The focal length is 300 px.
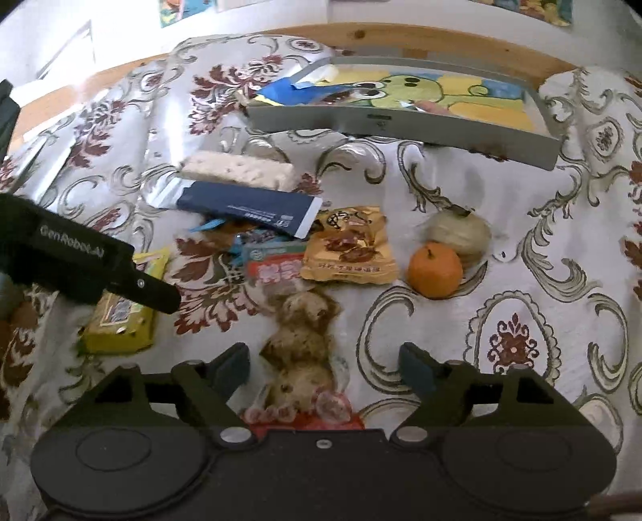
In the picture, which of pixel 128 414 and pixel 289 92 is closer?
pixel 128 414

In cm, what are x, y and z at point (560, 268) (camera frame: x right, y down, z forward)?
(18.1, -0.6, 17.8)

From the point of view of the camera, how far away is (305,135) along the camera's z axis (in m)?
0.28

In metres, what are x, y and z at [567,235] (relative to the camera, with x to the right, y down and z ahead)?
(0.214, -0.037, 0.199)

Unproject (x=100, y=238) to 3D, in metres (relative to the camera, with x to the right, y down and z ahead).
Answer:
(-0.091, -0.016, 0.098)

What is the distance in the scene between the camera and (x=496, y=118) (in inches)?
11.46

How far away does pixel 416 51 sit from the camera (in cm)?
43.0

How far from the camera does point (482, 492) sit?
0.118 feet

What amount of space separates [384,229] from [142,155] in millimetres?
326

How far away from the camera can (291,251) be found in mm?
212

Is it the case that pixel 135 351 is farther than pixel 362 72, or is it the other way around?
pixel 362 72

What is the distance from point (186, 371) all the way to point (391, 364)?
0.336ft

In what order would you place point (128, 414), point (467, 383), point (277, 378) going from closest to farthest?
point (128, 414), point (467, 383), point (277, 378)

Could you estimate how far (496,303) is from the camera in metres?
0.17

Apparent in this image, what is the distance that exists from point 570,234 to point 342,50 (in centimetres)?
53.0

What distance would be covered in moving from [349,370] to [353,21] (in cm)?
67.8

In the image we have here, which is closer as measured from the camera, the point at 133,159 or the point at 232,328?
the point at 232,328

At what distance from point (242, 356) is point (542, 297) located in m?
0.19

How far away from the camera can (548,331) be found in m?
0.14

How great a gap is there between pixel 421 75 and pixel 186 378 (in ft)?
1.69

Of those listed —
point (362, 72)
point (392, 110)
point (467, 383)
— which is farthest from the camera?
point (362, 72)

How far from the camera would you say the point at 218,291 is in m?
0.20

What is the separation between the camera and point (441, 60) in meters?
0.42
